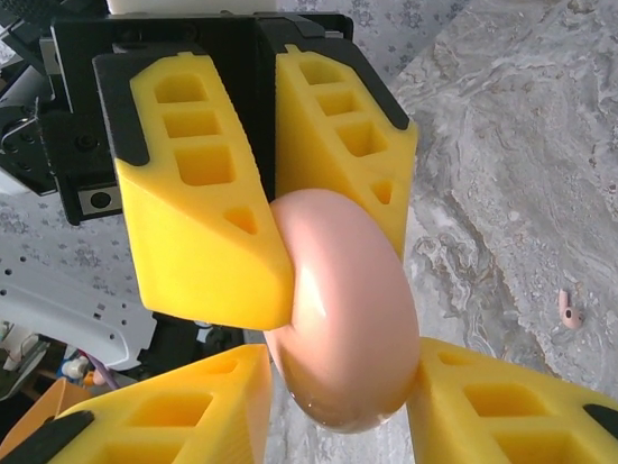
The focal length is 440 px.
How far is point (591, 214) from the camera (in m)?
0.366
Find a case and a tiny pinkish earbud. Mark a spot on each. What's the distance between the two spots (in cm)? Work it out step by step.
Case: at (346, 307), depth ≈ 7.0 cm
Tiny pinkish earbud: at (571, 318), depth ≈ 32.0 cm
Gap in the image plane ≈ 18.9 cm
Depth gap = 32.0 − 7.0 = 25.0 cm
Total distance = √(gap in the image plane² + depth gap²) = √(18.9² + 25.0²) = 31.3 cm
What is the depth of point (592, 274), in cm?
34.0
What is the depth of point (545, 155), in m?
0.429
